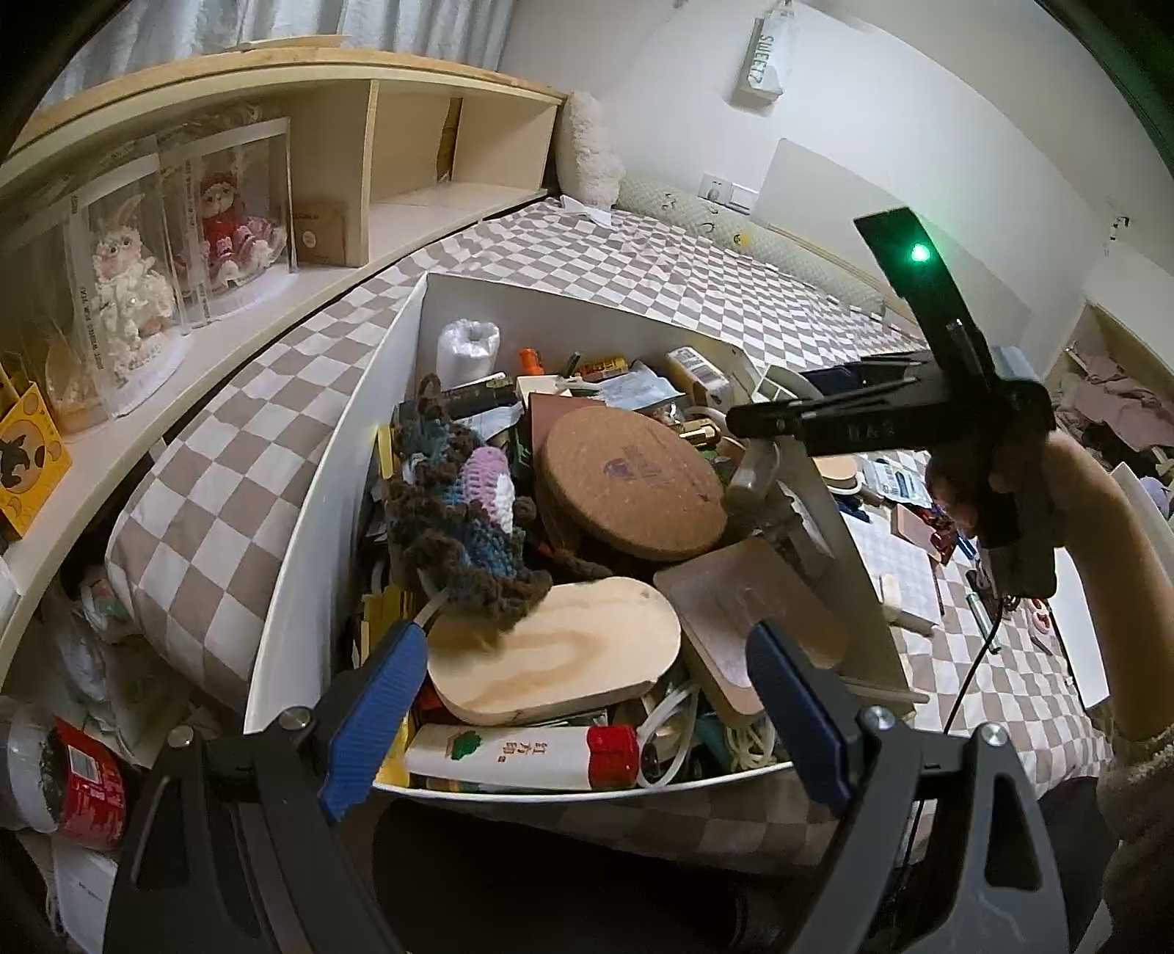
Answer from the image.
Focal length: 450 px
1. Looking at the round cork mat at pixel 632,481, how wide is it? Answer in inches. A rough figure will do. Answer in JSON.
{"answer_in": 4}
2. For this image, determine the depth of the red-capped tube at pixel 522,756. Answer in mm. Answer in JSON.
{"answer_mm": 124}
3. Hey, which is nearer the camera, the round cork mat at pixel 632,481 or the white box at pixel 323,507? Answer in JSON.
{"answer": "white box"}
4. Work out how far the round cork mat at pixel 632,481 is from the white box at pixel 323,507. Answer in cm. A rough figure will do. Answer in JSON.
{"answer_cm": 13}
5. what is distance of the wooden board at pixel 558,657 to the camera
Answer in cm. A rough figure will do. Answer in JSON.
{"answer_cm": 14}
